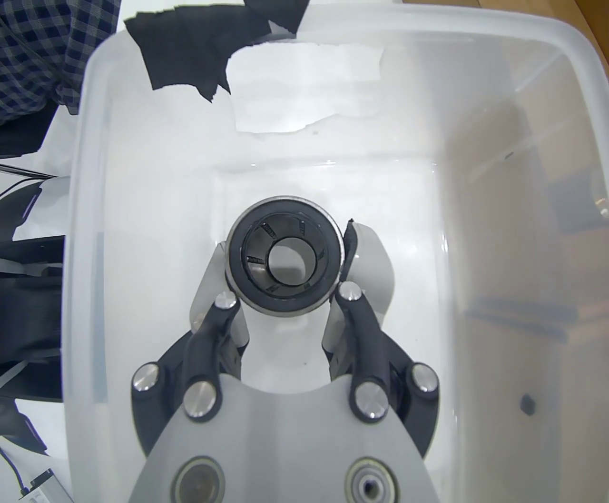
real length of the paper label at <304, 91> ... 7.0 cm
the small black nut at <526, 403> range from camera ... 10.2 cm
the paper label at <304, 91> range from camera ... 10.8 cm
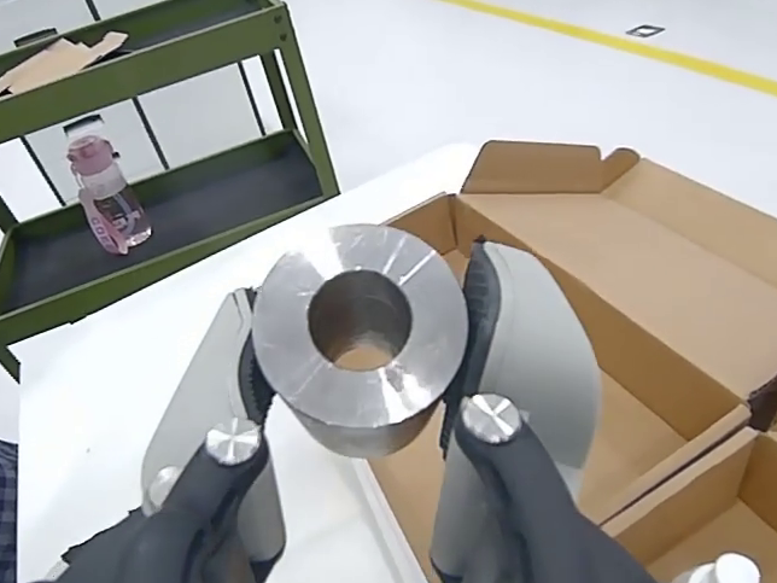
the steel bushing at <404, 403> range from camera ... 10.0 cm
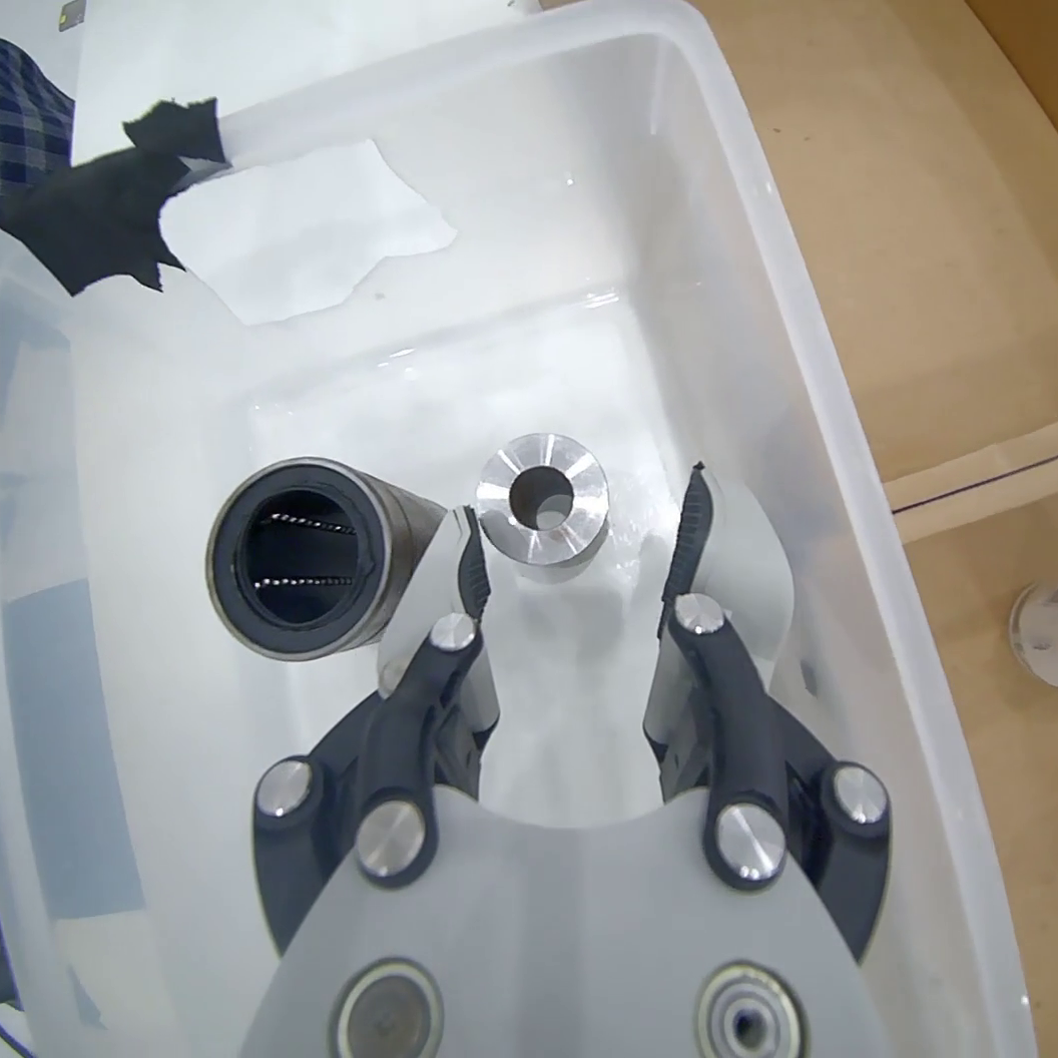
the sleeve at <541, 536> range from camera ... 13.4 cm
